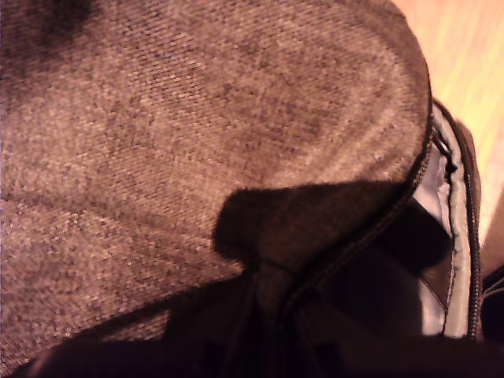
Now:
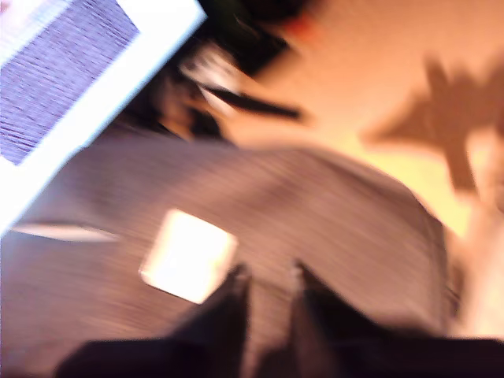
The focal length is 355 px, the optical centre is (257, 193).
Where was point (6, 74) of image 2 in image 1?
out of view
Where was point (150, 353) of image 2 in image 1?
on the gripper
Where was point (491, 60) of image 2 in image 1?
out of view
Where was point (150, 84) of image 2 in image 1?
out of view
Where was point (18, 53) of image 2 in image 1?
out of view
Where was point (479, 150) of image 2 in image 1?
out of view
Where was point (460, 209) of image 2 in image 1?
[489, 106]
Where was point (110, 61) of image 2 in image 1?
out of view
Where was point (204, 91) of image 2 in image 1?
out of view
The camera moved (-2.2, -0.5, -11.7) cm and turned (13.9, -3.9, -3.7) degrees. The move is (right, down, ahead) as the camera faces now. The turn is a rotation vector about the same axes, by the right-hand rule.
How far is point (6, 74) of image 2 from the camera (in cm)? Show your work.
Same point in image 1: out of view, so can't triangulate
Depth by eye ≈ 42.8 cm
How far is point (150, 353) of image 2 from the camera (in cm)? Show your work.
Same point in image 1: it moves with the camera, so can't triangulate
Depth by eye ≈ 5.6 cm
